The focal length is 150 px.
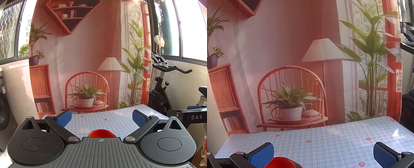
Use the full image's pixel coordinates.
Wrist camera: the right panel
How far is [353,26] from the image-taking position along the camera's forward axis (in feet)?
2.658

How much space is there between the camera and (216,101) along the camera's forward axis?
91.8cm

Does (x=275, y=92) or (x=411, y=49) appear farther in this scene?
(x=275, y=92)

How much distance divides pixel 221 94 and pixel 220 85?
0.061 metres

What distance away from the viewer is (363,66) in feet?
2.853

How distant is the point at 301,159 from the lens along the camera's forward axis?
1.832 feet

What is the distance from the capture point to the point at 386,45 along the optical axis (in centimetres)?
83.2

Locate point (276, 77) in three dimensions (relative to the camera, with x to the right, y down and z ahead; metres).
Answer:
(-0.199, -0.042, 0.885)

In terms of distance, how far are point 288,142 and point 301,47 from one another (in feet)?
1.671

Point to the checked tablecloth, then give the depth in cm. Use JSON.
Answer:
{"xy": [331, 148], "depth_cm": 60.0}

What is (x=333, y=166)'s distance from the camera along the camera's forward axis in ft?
1.618

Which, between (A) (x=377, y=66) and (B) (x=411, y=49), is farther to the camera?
(A) (x=377, y=66)

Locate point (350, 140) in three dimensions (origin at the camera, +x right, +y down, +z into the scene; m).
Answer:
(0.177, 0.251, 0.633)

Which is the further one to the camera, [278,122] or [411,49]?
[278,122]

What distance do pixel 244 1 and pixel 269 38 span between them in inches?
12.10

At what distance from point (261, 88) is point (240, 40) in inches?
12.81

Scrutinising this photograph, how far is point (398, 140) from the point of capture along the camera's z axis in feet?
1.821

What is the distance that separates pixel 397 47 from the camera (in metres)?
0.830
